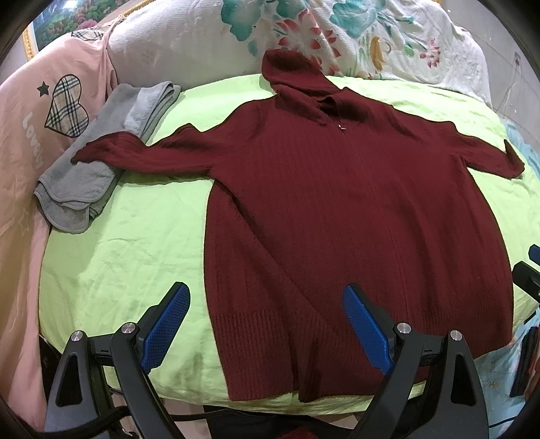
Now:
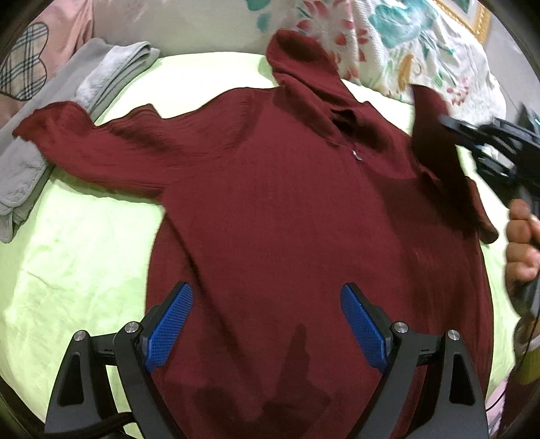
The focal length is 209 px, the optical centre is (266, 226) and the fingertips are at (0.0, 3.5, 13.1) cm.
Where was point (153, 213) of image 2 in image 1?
[206, 184]
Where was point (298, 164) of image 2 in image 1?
[298, 141]
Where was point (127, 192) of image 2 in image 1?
[186, 176]
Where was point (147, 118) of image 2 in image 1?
[190, 132]
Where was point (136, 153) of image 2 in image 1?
[188, 154]
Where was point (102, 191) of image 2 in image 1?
[167, 180]
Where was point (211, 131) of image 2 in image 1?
[236, 133]
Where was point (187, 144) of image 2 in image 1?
[222, 143]
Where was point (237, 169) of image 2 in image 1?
[257, 151]
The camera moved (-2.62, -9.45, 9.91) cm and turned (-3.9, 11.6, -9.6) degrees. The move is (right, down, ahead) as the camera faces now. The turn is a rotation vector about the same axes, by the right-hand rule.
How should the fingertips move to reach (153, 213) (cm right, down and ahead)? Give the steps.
Same point in image 1: (206, 184)
Lens distortion: large, but it mostly cancels out here
Without the rotation = (206, 184) rotated by (3.9, -11.6, 9.6) degrees = (165, 151)
Shift in y = 151 - 213 = -62 px
Pixels from centre = 151 - 226 = -75 px
Depth = (focal length * move down - pixels from centre * move ahead) / shift = (209 * (-9.45) - (-75) * 9.91) / (-62) = (-1975.05 - (-743.25)) / (-62) = -1231.8 / (-62) = 19.9 cm
Right of the camera ≈ -12.0 cm
Down from the camera ≈ -1.4 cm
Offset = (right, down, depth) - fingertips = (-12.0, -1.4, 19.9) - (0.0, 3.5, 13.1) = (-12.0, -4.9, 6.8) cm
Between the fingers? no
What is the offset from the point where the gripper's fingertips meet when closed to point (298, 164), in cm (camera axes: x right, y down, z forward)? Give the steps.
Same point in image 1: (298, 141)
Lens distortion: too large to triangulate
Depth by eye ≈ 24.7 cm
Right of the camera ≈ 3.9 cm
Down from the camera ≈ -7.6 cm
Offset = (right, down, depth) - fingertips = (3.9, -7.6, 24.7) - (0.0, 3.5, 13.1) = (3.9, -11.1, 11.6) cm
Between the fingers? no
